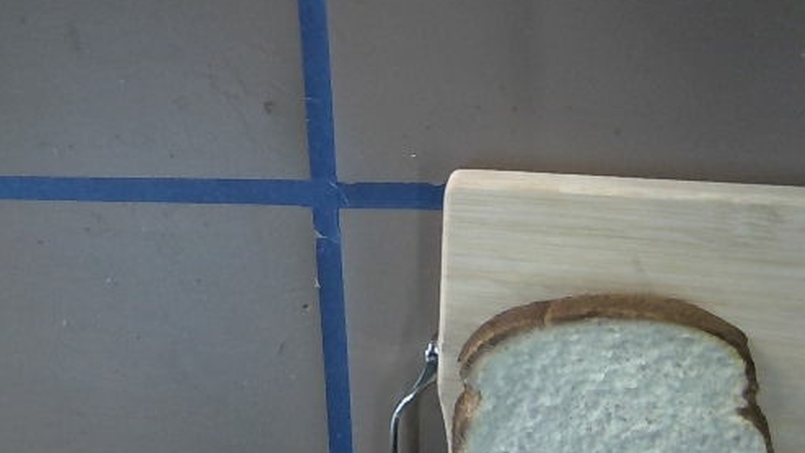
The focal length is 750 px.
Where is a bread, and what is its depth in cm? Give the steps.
Location: (589, 385)
Edge pixels: (452, 448), (769, 448)
Apparent span = 769 - 452 = 317 px
Physical span ~ 9.9 cm
Depth = focal length * physical span / apparent span = 750 * 9.9 / 317 = 23.4 cm
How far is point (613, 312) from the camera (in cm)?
23.2
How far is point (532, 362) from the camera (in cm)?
24.4
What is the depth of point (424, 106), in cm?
25.5
